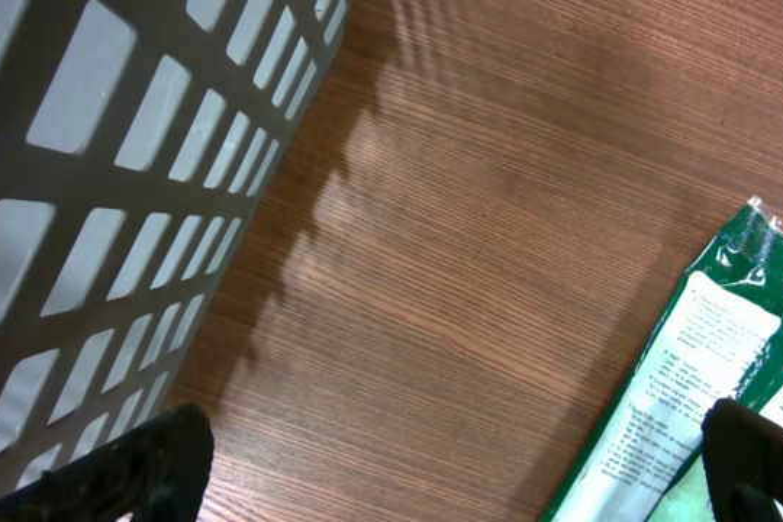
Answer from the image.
- To retreat from the grey basket located at (152, 92), should a gripper at the image's centre head left or right in the picture?
- Right.
- Viewing the camera frame through a mirror by mistake, on which side of the gripper would the packet located at (777, 335) seem to be, right or left?
- Left.
